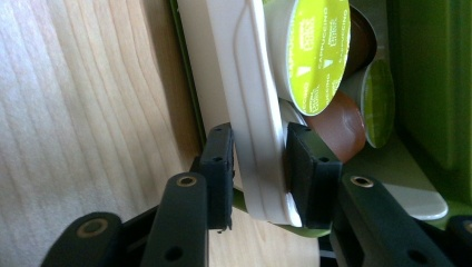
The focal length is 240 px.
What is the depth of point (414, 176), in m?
0.126
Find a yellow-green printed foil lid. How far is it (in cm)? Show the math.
Pixel: (377, 101)
Endpoints: (377, 60), (377, 147)
Apparent span = 147 - 60 = 87 px
Actual span: about 5.2 cm
Distance from the camera = focal length * actual span / apparent span = 240 * 5.2 / 87 = 14.3 cm
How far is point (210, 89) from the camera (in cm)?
11.5
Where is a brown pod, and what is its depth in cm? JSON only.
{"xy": [336, 125], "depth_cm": 10.1}
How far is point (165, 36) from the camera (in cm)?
12.9
